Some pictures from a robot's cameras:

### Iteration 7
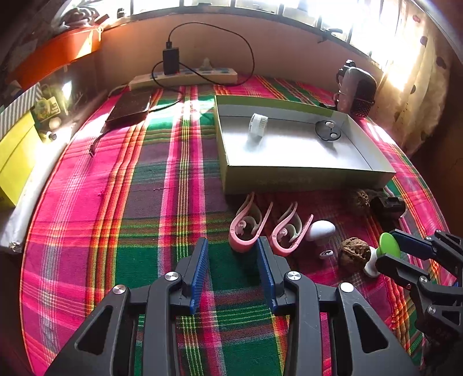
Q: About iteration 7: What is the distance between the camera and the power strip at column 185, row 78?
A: 32 cm
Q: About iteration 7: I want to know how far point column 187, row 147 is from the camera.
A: 20 cm

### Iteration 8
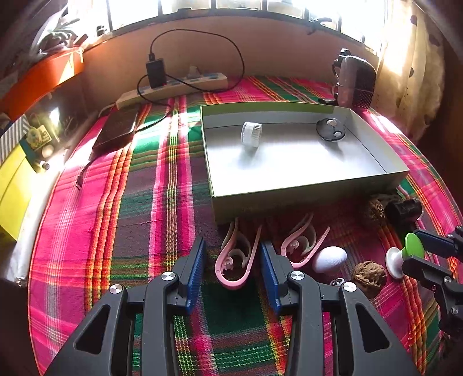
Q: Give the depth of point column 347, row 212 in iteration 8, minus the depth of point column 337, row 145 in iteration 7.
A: -9 cm

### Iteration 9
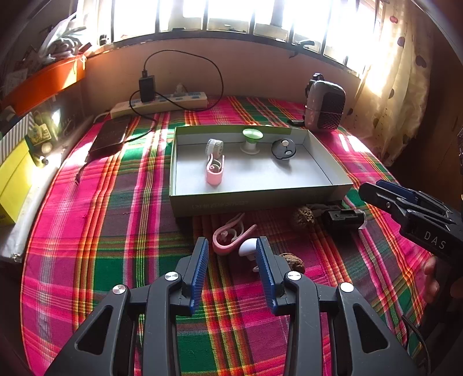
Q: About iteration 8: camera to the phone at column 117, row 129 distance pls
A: 22 cm
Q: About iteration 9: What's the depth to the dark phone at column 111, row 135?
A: 27 cm

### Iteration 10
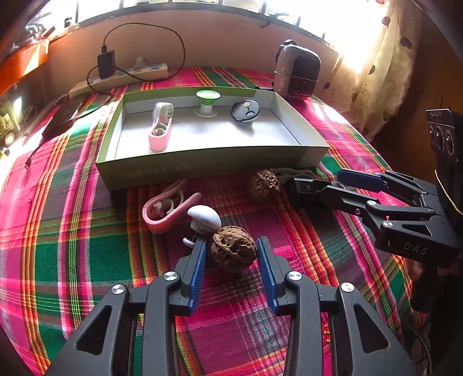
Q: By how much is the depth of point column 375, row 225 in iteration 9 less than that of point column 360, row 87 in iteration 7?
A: 5 cm
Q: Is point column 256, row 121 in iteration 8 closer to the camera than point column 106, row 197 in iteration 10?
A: no
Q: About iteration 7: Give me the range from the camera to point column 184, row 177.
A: 17 cm
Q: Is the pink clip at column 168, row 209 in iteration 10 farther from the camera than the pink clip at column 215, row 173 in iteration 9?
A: no
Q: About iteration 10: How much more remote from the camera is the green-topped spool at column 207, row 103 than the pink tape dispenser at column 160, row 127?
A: 3 cm
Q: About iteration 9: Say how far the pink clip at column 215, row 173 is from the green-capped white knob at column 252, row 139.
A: 9 cm
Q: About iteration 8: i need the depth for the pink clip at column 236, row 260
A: 12 cm
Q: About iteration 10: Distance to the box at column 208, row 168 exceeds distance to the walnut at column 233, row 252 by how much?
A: 5 cm
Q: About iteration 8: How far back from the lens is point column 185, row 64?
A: 37 cm
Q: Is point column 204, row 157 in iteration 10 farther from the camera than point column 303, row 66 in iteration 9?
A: no
